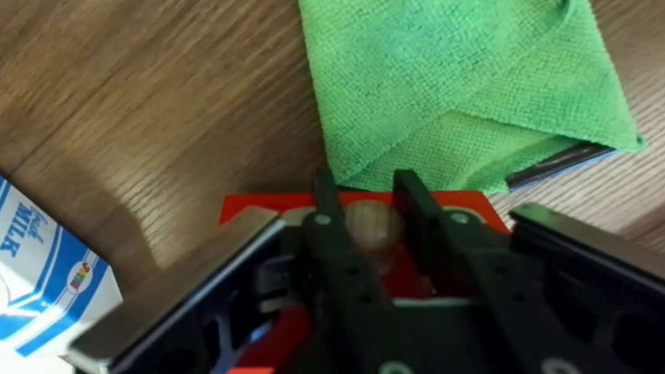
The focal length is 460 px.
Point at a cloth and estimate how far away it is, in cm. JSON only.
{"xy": [465, 82], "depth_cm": 19.2}
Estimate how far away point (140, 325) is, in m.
0.09
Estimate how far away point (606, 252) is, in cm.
10.5
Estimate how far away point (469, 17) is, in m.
0.18
